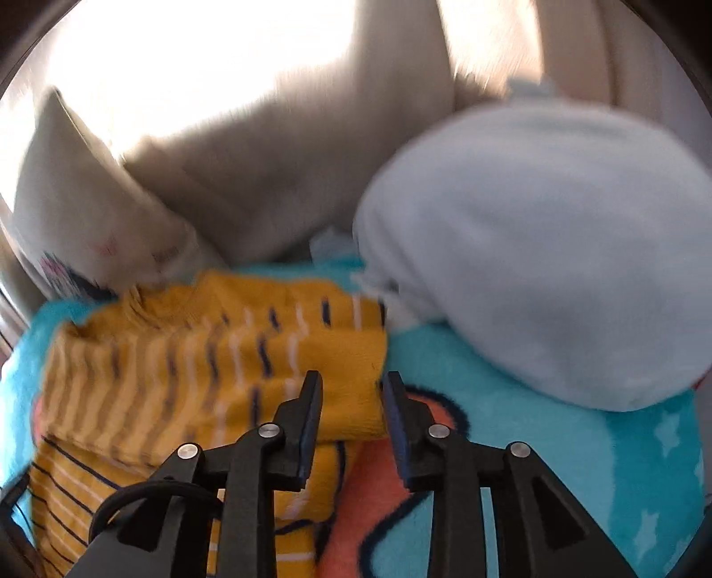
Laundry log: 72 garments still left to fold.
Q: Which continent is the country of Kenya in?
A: Kenya is in Africa.
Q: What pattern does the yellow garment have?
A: Dark and white stripes
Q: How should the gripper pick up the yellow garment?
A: Pinch several layers of the fabric together and lift slowly so it doesn't unfold or snag.
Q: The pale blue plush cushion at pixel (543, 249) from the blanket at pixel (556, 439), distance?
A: That's roughly 120mm.
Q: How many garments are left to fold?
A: There are 72 garments left to fold.
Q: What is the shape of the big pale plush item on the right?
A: Rounded and puffy
